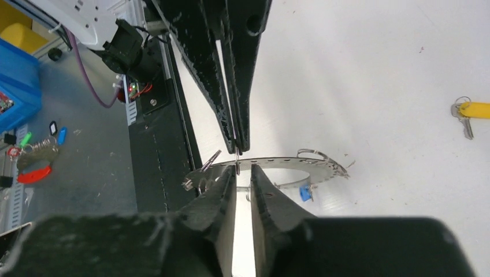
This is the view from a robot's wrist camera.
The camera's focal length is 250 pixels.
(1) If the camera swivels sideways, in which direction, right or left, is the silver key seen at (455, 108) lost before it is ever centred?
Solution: Left.
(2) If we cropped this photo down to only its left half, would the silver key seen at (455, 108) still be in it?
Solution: No.
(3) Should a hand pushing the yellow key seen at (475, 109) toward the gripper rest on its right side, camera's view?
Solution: Yes.
